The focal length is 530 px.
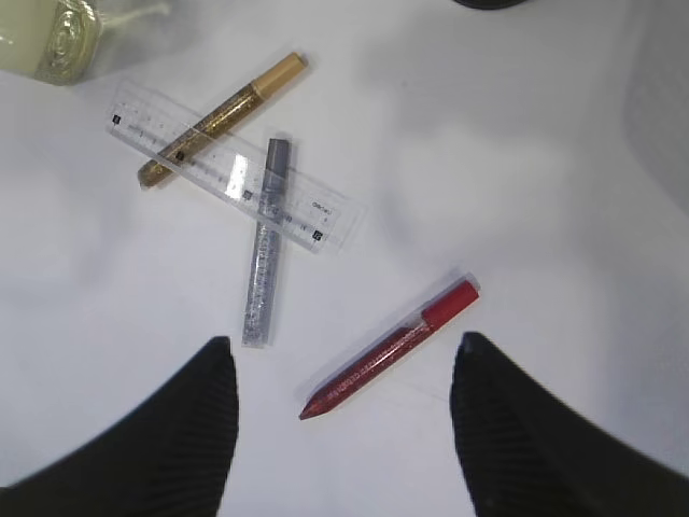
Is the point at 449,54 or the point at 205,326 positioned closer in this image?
the point at 449,54

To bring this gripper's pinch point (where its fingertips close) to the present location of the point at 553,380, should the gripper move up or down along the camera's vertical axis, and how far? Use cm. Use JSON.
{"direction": "down", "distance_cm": 5.5}

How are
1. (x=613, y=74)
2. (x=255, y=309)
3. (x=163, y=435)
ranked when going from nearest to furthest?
(x=163, y=435) → (x=613, y=74) → (x=255, y=309)

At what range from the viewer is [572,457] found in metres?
0.072

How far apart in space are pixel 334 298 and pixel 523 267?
0.369 ft

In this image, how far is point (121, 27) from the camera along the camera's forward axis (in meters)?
0.351

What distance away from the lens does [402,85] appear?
30.9 cm

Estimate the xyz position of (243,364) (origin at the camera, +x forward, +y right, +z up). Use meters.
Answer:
(0.342, -0.066, -0.082)

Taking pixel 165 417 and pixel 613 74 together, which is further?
pixel 613 74

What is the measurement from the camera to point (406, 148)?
0.310m

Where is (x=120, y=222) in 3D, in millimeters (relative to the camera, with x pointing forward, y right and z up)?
(359, -153, 10)

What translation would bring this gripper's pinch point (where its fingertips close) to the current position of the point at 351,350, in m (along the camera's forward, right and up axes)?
(0.203, 0.004, -0.044)

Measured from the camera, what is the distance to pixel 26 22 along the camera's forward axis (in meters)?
0.313

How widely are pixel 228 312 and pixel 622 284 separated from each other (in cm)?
23.3

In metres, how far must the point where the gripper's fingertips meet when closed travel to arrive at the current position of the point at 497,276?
0.200

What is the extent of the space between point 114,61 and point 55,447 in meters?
0.274

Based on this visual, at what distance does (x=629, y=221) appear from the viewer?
283mm

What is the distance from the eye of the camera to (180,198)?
0.347 m

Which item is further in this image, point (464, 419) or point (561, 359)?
point (561, 359)

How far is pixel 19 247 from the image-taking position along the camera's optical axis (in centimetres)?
38.0

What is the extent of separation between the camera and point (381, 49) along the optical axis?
310 millimetres

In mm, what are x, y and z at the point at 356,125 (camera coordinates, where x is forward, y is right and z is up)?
(316, 6, 67)

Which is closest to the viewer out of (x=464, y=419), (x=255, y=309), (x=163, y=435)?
(x=163, y=435)

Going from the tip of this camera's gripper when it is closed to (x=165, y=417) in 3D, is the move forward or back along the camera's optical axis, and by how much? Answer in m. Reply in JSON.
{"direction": "back", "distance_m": 0.037}

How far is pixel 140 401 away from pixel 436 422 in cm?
19.9

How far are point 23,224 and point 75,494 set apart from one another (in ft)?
1.225

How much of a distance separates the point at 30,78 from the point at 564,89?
332mm
